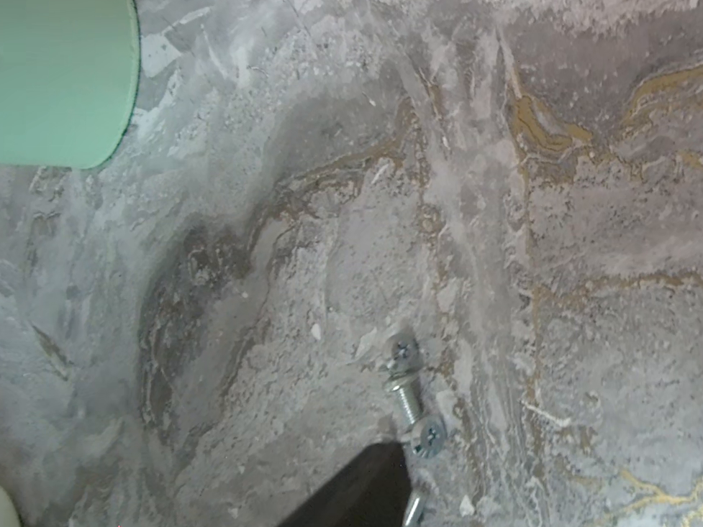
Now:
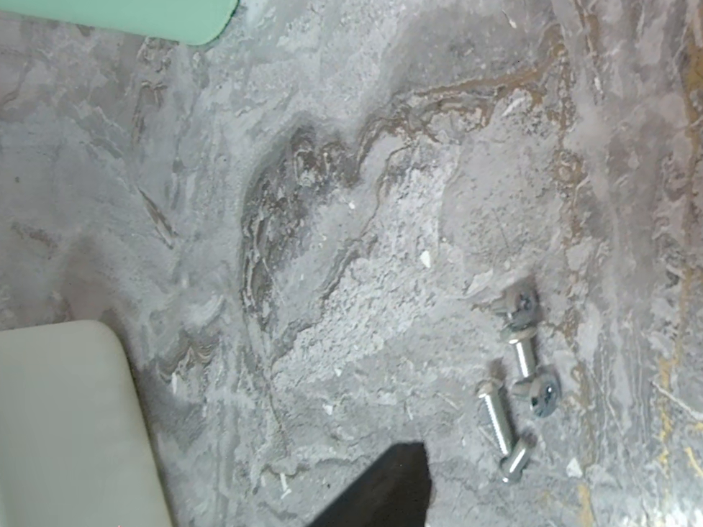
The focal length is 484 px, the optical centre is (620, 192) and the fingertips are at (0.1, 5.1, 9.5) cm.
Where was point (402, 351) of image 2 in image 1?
[301, 430]
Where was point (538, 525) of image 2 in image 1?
out of view
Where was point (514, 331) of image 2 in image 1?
[395, 379]
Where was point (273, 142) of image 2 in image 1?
[167, 248]
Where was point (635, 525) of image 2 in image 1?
out of view
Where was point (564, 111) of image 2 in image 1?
[421, 170]
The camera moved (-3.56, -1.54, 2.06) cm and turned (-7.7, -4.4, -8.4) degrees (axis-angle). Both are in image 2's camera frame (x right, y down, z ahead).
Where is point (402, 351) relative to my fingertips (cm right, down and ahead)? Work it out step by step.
Same point in image 1: (301, 430)
Lens distortion: small
Corrected for the turn = (301, 430) rotated by (7.7, 4.4, 8.4) degrees = (341, 304)
Parallax in x = 341 − 402 = -61 px
Pixels from centre = 341 − 620 = -279 px
Depth = (focal length × move right − pixels from centre × move ahead) / parallax = (484 × (-3.56) − (-279) × 2.06) / (-61) = (-1723.04 − (-574.74)) / (-61) = -1148.3 / (-61) = 18.8 cm
Right of the camera ≈ -8.4 cm
Down from the camera ≈ 5.7 cm
Offset = (right, down, depth) − fingertips = (-8.4, 5.7, 18.8) − (0.1, 5.1, 9.5) = (-8.5, 0.6, 9.3) cm
Between the fingers? no
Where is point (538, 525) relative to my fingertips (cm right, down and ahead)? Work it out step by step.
Same point in image 1: out of view, so can't triangulate
Estimated depth ≈ 16.3 cm
Right of the camera ≈ -2.7 cm
Down from the camera ≈ 10.5 cm
Offset = (right, down, depth) − fingertips = (-2.7, 10.5, 16.3) − (0.1, 5.1, 9.5) = (-2.8, 5.4, 6.8) cm
Between the fingers? no
